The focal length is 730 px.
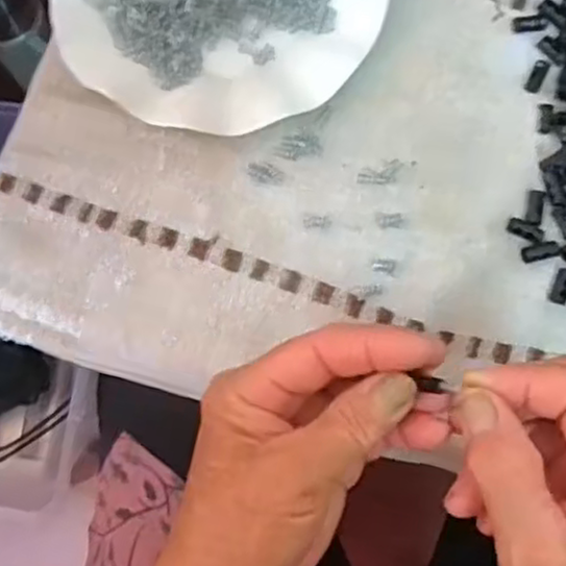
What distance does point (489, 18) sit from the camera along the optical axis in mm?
416

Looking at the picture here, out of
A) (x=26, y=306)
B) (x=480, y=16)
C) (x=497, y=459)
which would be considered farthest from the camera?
(x=480, y=16)

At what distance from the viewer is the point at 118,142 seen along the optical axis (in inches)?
15.56

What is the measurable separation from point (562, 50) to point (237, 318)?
237 millimetres

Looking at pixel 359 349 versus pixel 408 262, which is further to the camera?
pixel 408 262

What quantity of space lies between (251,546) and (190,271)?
15.4cm

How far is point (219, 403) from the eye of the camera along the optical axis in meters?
0.301

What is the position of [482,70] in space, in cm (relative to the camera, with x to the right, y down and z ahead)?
(11.4, -12.2, 41.0)

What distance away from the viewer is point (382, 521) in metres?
0.656

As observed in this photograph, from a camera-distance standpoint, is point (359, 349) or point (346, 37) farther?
point (346, 37)

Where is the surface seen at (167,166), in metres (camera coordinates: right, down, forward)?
(-0.064, -0.065, 0.396)

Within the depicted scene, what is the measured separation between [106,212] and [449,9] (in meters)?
0.230

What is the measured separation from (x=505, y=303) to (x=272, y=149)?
0.148 m

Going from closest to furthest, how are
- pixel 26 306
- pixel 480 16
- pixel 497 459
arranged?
1. pixel 497 459
2. pixel 26 306
3. pixel 480 16

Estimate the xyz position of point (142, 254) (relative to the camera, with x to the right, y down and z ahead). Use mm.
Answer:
(-75, -15, 387)

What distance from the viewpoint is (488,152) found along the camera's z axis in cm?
40.1

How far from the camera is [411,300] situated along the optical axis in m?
0.385

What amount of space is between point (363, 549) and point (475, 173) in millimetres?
381

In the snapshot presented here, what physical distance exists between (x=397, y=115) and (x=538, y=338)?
14.1 centimetres

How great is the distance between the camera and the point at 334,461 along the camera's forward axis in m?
0.286

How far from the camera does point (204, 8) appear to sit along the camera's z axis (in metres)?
0.392

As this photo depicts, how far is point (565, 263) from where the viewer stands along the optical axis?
1.278 feet

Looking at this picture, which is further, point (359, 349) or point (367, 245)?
point (367, 245)
